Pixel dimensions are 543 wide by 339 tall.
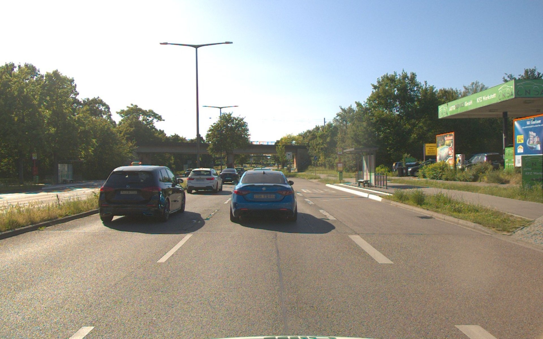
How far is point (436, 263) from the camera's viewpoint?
7599 mm

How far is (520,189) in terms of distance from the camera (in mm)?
18452

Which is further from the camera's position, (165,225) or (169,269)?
(165,225)

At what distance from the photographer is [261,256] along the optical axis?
8022mm

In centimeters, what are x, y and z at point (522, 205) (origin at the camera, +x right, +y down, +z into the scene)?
(841, 126, 1557)

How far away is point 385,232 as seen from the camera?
10933 mm

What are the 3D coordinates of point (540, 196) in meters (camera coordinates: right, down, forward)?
(10.10, 1.07, 17.41)

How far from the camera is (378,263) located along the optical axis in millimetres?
7538

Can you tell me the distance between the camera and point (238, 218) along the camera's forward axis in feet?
39.2

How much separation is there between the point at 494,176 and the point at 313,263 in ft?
79.2

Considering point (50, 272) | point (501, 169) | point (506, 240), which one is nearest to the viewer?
point (50, 272)

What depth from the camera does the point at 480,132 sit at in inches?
2221

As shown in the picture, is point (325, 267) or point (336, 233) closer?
point (325, 267)

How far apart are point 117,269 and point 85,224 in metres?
6.01

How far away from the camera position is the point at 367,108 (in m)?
65.1

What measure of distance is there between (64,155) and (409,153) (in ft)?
147

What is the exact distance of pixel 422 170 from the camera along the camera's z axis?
135ft

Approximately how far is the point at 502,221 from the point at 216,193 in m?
17.5

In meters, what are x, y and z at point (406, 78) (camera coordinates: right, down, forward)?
(18.18, -11.73, 63.73)

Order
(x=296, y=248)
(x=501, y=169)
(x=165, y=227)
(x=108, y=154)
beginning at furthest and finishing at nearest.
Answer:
1. (x=108, y=154)
2. (x=501, y=169)
3. (x=165, y=227)
4. (x=296, y=248)

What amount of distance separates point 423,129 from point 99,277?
6739 centimetres

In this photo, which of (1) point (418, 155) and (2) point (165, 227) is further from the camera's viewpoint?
(1) point (418, 155)

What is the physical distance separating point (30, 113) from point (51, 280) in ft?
183
